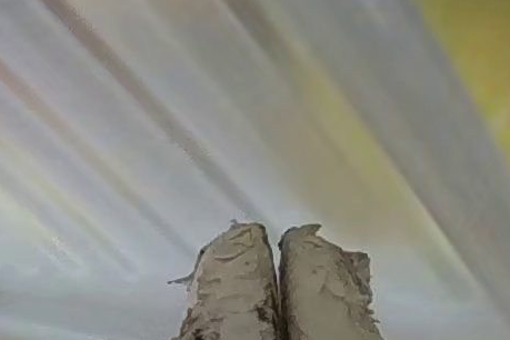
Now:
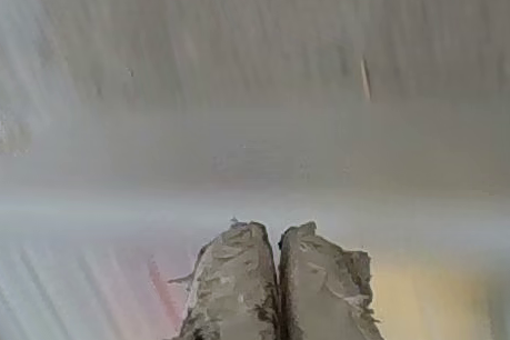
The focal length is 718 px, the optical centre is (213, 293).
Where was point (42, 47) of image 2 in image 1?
out of view
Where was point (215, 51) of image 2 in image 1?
out of view
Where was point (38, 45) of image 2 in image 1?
out of view
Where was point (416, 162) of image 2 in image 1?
out of view
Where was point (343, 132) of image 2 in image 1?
out of view
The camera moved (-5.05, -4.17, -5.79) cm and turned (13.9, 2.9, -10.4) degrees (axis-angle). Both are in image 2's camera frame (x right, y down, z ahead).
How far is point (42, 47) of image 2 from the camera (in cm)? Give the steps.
In image 1: out of view, so can't triangulate
Depth ≈ 31.5 cm
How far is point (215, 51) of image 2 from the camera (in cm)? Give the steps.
In image 1: out of view, so can't triangulate
Depth ≈ 24.9 cm
